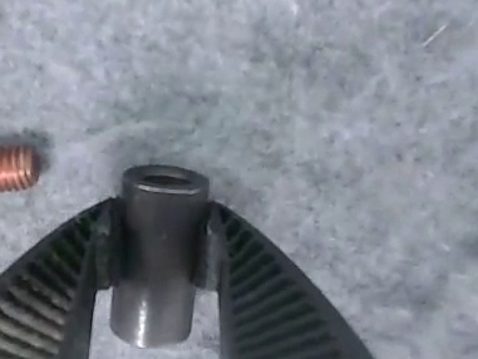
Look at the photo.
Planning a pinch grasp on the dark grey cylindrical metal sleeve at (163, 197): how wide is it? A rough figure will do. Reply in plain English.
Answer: roughly 15 millimetres
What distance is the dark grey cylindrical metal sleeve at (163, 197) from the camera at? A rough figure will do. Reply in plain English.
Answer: Roughly 111 millimetres from the viewpoint.
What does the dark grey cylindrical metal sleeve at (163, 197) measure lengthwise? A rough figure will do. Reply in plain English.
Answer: Roughly 37 millimetres at its longest.
